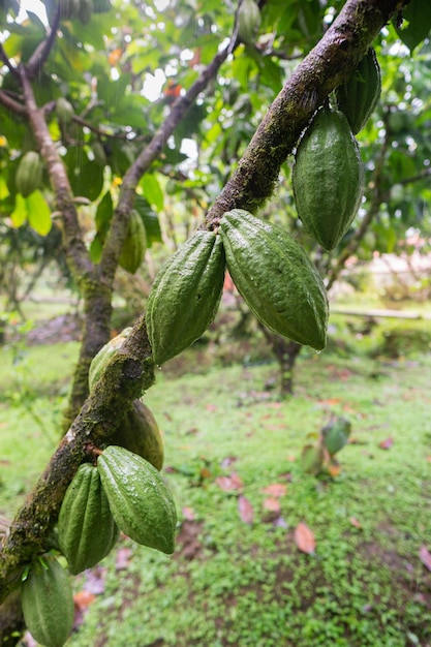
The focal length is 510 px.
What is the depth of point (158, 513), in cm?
64.6
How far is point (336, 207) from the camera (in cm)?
60.0
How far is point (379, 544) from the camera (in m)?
1.64
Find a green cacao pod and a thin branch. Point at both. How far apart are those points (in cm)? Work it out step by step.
Green cacao pod: at (328, 178), depth ≈ 59.4 cm
Thin branch: at (150, 158), depth ≈ 113.1 cm
Difference across the image ≈ 33.7 cm
Depth difference = 113.1 − 59.4 = 53.7 cm
Distance = √(difference across the image² + depth difference²) = √(33.7² + 53.7²) = 63.4 cm
